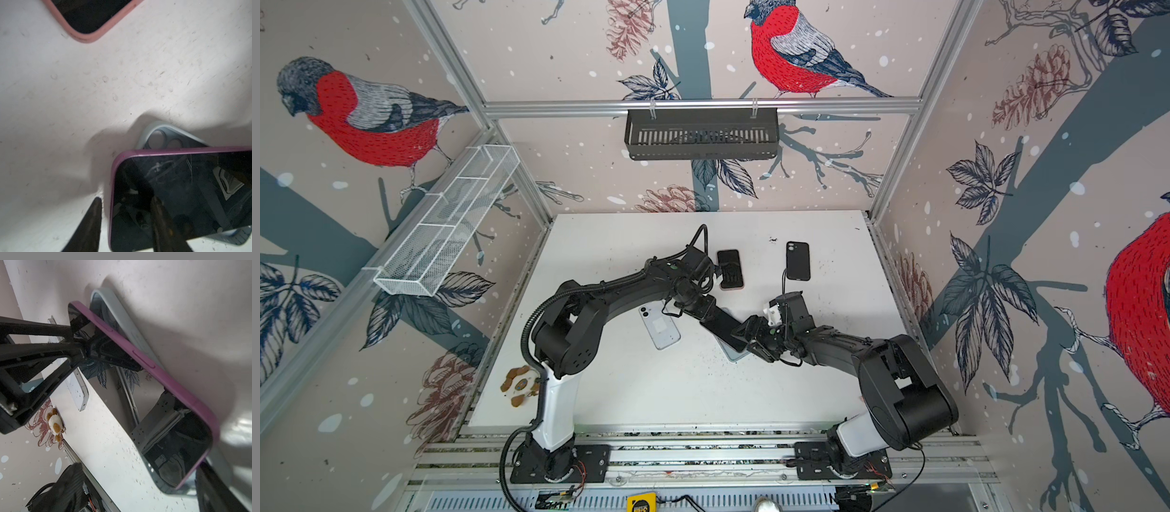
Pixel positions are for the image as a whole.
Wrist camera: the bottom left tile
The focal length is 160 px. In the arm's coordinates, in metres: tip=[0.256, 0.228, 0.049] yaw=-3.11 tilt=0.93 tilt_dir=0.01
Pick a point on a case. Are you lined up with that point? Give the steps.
Case: at (121, 317)
Going straight down, the gripper lands at: (159, 454)
Offset right in the image ~ -0.044 m
Offset up in the image ~ 0.072 m
Image right, in the arm's axes = (cos(yaw), sin(yaw)) = (cos(-3.11), sin(-3.11)) = (-1.000, -0.032)
Image up, in the arm's axes = (-sin(yaw), cos(yaw)) = (0.032, -1.000)
Move = offset right * image right + offset up * image up = -0.044 * (-1.000, -0.032) + 0.072 * (0.032, -1.000) = (0.046, -0.071) m
Target = tip + move = (0.256, 0.228) + (0.046, -0.071) = (0.302, 0.157) m
Length of the move = sqrt(0.046**2 + (-0.071)**2) = 0.085 m
Lined up (within 0.02 m)? 0.085 >= 0.02, so no
